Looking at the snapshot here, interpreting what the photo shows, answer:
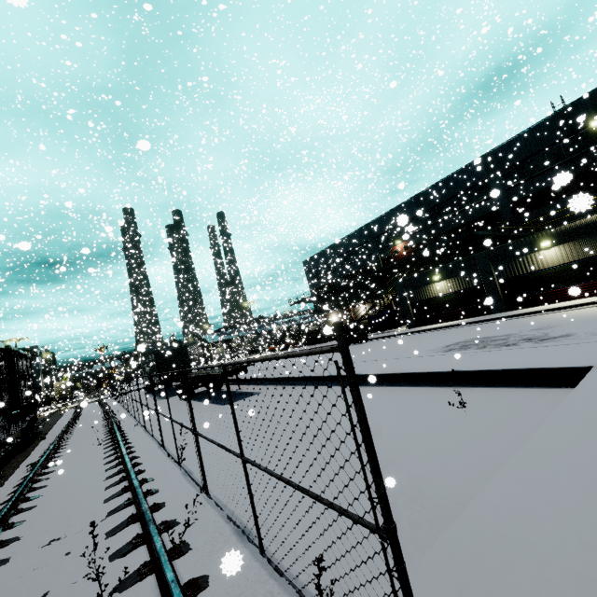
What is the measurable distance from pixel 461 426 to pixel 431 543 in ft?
11.9

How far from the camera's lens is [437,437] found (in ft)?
19.0

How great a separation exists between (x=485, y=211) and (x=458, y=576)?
3491 cm

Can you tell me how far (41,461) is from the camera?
30.3 ft

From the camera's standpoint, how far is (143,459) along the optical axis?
752cm

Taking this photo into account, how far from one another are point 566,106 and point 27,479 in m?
39.1

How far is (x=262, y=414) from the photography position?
11.1 meters

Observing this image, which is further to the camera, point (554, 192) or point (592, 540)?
point (554, 192)

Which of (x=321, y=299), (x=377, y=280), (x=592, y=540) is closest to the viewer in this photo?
(x=592, y=540)

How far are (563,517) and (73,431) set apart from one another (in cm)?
1979

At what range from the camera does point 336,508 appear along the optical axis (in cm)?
195

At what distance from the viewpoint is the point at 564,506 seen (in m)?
2.71

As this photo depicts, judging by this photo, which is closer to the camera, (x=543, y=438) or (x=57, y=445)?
(x=543, y=438)

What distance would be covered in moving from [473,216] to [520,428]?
31.6m

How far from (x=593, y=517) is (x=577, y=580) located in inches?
29.5

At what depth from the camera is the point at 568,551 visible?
226 cm

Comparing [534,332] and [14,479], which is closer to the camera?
[14,479]

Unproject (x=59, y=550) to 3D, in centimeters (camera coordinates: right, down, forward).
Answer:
(-337, 356, 421)

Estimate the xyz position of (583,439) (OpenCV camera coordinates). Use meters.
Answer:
(3.50, 1.74, 3.67)

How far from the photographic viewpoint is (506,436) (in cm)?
516

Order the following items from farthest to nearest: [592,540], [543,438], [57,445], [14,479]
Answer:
[57,445] > [14,479] > [543,438] > [592,540]

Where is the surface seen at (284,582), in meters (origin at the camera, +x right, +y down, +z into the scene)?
(-0.12, 2.60, 2.73)

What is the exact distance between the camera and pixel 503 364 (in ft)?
26.4
